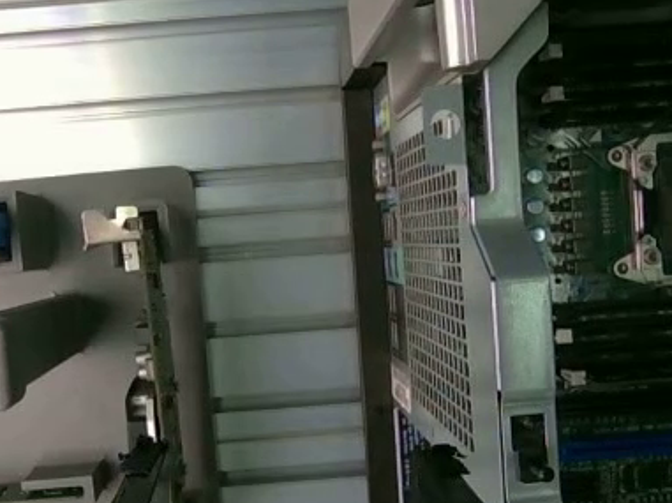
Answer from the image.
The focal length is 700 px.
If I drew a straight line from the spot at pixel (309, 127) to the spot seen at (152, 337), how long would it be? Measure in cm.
14.6 centimetres

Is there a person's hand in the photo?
No, there is no person's hand in view.

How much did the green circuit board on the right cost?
I can't tell from the photo what the circuit board cost.

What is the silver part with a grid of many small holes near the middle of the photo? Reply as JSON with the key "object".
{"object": "perforated metal panel"}

